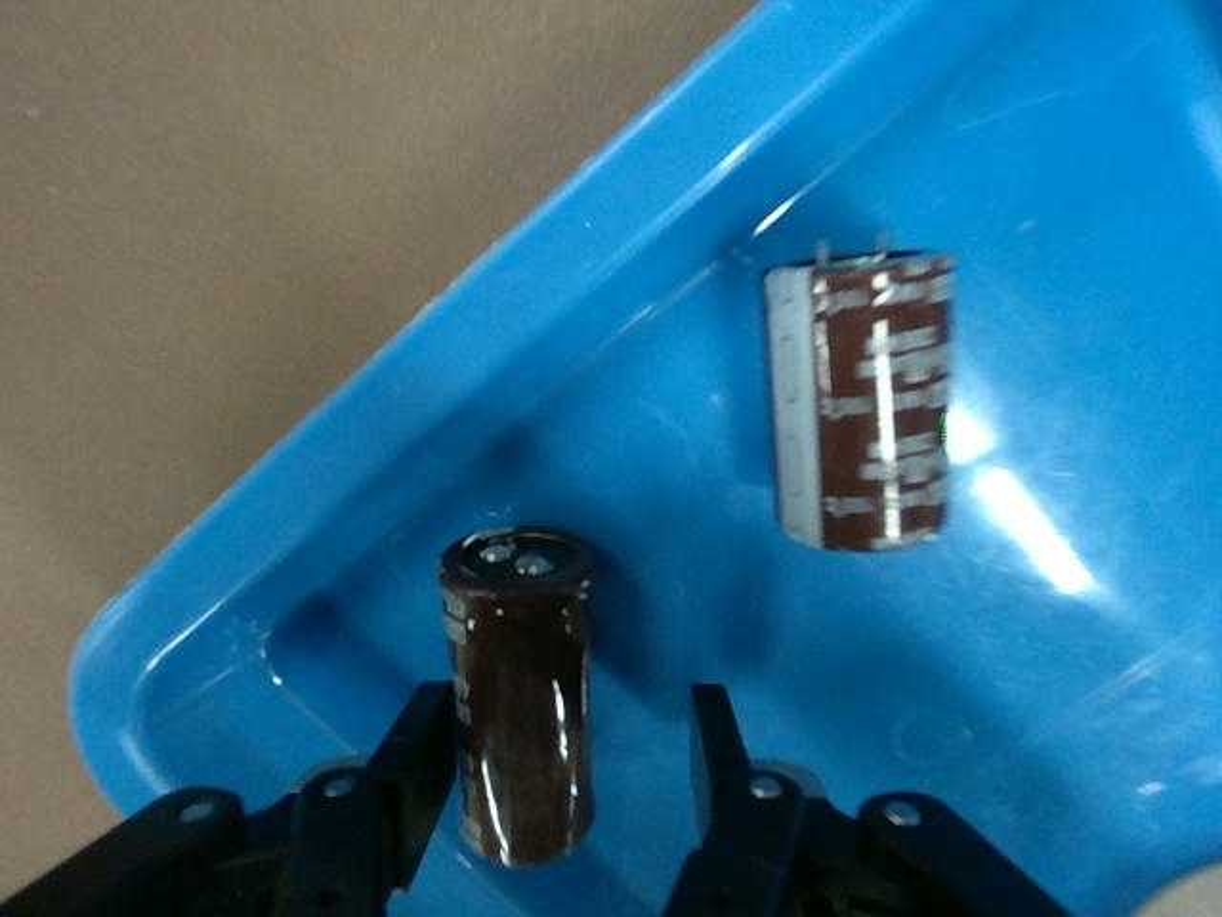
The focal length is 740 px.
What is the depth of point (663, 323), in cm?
13.7
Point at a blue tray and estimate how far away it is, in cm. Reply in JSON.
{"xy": [1020, 667], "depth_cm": 15.8}
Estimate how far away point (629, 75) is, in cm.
12.7
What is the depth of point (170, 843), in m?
0.100
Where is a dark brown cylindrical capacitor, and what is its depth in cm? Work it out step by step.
Pixel: (516, 583)
Edge pixels: (517, 530), (517, 864)
Span in the image = 864 − 530 = 334 px
Physical span ≈ 6.3 cm
Depth = focal length × physical span / span in the image = 740 × 6.3 / 334 = 14.0 cm
